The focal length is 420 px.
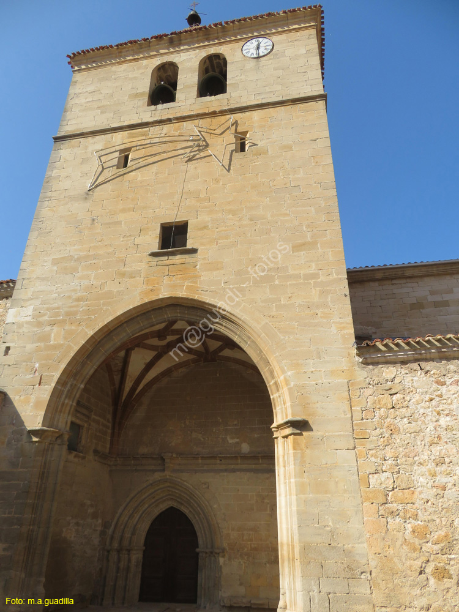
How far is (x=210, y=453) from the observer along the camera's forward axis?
8406mm

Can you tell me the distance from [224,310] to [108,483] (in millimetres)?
4755

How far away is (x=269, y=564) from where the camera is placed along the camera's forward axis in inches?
293

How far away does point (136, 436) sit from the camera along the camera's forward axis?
8.97 m

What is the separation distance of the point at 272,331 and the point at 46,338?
349 centimetres

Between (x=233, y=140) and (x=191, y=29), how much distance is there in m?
3.87

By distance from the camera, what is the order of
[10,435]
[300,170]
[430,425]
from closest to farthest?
[430,425] < [10,435] < [300,170]

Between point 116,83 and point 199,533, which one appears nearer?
point 199,533

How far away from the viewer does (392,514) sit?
4609 mm

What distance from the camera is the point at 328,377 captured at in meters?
5.45

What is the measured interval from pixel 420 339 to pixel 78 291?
514cm

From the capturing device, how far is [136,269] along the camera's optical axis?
690cm

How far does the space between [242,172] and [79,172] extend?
128 inches

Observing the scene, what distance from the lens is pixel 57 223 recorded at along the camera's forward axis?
25.1ft

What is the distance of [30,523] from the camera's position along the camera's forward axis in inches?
215

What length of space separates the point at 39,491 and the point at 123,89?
816 centimetres

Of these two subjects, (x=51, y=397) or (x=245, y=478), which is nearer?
(x=51, y=397)

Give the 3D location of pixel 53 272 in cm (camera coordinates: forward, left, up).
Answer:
(714, 297, 57)

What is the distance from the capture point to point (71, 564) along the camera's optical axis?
7074mm

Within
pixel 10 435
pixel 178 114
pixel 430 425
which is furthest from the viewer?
pixel 178 114

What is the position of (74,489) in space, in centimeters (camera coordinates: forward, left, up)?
(734, 269, -319)

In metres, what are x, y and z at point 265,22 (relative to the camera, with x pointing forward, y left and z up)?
(9.32, -0.80, 6.24)

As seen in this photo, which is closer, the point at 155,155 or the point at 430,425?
the point at 430,425
